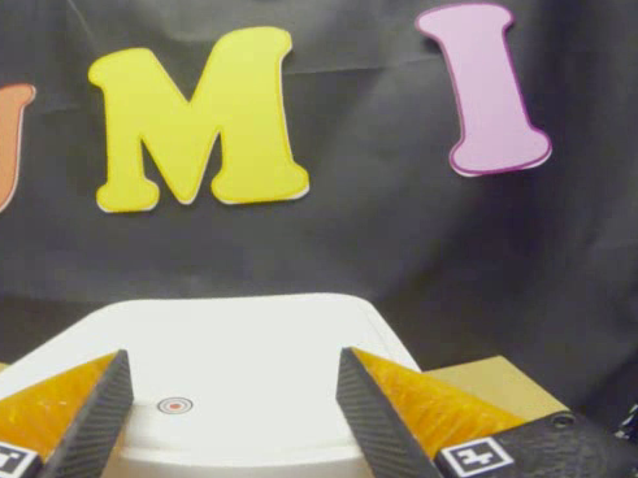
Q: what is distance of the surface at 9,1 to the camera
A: Roughly 555 mm from the viewpoint.
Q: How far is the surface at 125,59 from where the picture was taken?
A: Roughly 584 mm from the viewpoint.
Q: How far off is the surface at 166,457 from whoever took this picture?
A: It's about 124 mm away.
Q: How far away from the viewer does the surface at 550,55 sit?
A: The depth is 550 mm.
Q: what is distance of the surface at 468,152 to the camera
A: The camera is 583 mm from the surface at 468,152.
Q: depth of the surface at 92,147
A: Its depth is about 610 mm.
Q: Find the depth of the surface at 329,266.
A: 640 mm or so.
